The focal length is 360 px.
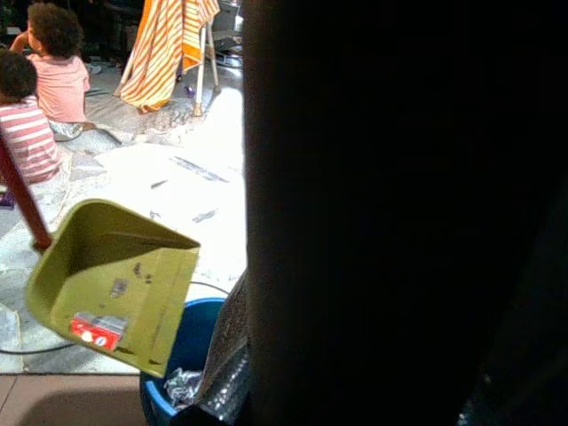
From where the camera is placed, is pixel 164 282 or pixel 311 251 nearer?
pixel 311 251

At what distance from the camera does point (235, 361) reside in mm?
73

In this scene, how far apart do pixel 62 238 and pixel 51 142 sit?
92.2 cm

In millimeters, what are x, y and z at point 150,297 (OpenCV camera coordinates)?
(-257, 170, 693)

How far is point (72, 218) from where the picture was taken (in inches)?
24.53

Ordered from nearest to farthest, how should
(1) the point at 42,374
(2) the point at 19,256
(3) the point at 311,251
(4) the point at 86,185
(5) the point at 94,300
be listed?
(3) the point at 311,251, (5) the point at 94,300, (1) the point at 42,374, (2) the point at 19,256, (4) the point at 86,185

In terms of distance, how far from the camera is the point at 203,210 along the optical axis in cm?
142.3

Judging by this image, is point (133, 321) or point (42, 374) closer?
point (133, 321)

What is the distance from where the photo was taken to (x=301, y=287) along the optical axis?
0.198 ft

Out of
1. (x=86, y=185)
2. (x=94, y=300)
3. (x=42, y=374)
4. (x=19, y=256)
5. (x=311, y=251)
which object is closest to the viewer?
(x=311, y=251)

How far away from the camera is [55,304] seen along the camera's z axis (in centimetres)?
62.7

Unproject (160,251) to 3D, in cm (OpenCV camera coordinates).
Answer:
(-25.5, 8.7, 74.3)

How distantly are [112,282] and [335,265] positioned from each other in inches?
28.39

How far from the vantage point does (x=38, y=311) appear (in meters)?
0.558

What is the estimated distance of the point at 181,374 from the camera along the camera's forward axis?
78.9 centimetres

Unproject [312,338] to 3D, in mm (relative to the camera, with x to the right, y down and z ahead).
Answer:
(5, 22, 62)

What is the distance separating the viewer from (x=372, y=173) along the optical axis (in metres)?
0.053

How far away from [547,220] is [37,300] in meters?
0.672

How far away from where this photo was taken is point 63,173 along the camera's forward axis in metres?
1.421

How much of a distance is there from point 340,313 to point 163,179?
5.177 ft

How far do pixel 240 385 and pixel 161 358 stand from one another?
0.655 metres

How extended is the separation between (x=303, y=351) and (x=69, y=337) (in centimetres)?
67.4

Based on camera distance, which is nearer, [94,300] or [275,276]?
[275,276]
